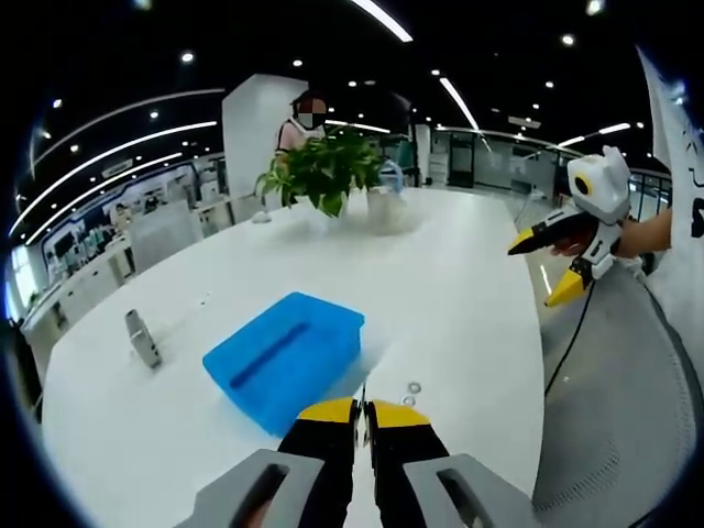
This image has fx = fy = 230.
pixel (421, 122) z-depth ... 463.6 centimeters.
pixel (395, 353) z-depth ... 28.7 centimeters.
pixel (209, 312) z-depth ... 37.5 centimeters.
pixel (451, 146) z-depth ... 479.9 centimeters.
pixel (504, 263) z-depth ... 48.9 centimeters.
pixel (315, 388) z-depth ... 22.2 centimeters.
